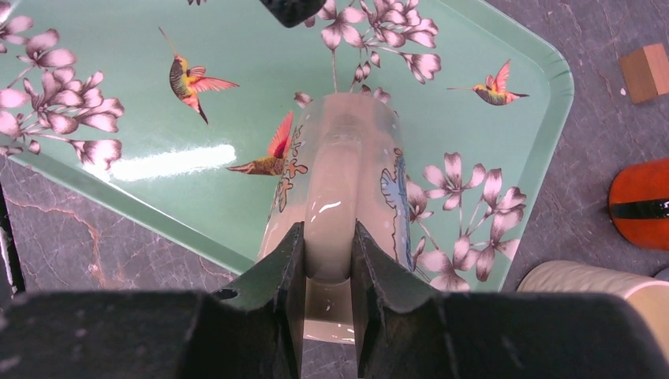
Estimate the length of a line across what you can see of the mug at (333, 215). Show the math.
True size ≈ 7.5 cm
Edges: (274, 199), (408, 235)
Size in the image = √((408 − 274)² + (235 − 199)²) = 139 px
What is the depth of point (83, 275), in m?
0.239
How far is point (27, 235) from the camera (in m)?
0.235
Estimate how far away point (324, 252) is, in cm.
12.1
